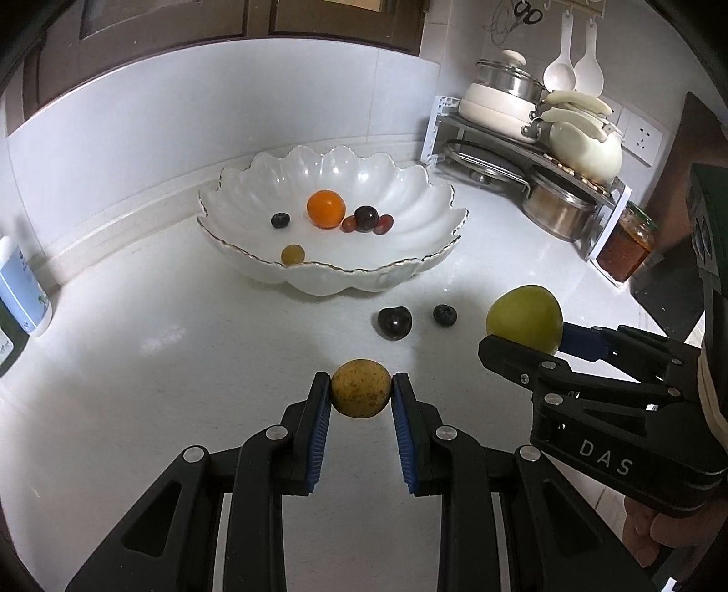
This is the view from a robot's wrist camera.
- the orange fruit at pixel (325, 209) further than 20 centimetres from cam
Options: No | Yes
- Yes
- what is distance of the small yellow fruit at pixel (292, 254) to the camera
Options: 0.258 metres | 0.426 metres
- 0.258 metres
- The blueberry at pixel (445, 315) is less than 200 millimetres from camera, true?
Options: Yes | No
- No
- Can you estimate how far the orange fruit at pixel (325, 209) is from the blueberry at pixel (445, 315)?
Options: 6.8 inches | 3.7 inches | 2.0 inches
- 6.8 inches
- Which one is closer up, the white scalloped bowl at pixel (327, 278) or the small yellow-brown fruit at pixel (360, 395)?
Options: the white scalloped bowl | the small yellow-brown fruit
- the small yellow-brown fruit
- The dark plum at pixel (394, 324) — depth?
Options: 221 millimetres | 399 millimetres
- 221 millimetres
